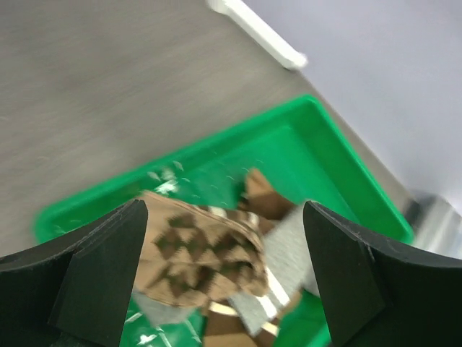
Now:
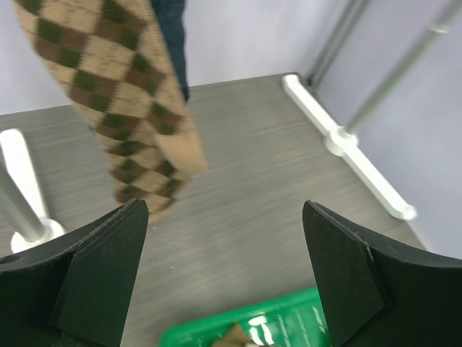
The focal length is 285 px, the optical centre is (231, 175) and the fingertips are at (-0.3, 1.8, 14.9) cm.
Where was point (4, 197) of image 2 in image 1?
out of view
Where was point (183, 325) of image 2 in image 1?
[62, 199]
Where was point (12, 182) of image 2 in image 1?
out of view
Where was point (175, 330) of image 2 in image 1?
[53, 207]
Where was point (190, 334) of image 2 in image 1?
[71, 208]
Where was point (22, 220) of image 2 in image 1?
out of view
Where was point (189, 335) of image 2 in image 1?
[69, 209]
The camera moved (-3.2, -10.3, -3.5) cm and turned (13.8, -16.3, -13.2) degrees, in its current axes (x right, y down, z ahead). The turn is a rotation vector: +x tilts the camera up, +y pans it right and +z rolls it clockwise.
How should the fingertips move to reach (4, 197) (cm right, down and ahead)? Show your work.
Same point in image 1: out of view, so can't triangulate
Depth ~ 24.4 cm
Right of the camera ~ -19.8 cm
Down from the camera ~ 2.0 cm
Offset = (right, down, depth) - fingertips = (-19.8, 2.0, 24.4) - (-0.3, 1.8, 14.9) = (-19.5, 0.2, 9.5) cm
Would closing now pinch that exact spot? no
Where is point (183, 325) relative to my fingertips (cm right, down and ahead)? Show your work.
Same point in image 1: (62, 199)
Lens distortion: small
Without the rotation = (62, 199) rotated by (-13.8, 16.3, 13.2) degrees = (146, 236)
Parallax in y = 236 - 325 = -89 px
Pixels from centre = 236 - 175 = 61 px
Depth = (focal length * move down - pixels from centre * move ahead) / parallax = (285 * (-10.3) - 61 * (-3.5)) / (-89) = (-2935.5 - (-213.5)) / (-89) = -2722 / (-89) = 30.6 cm
Right of the camera ~ -5.2 cm
Down from the camera ~ 16.3 cm
Offset = (right, down, depth) - fingertips = (-5.2, 16.3, 30.6) - (-0.3, 1.8, 14.9) = (-4.9, 14.5, 15.7) cm
Would closing now pinch that exact spot? no
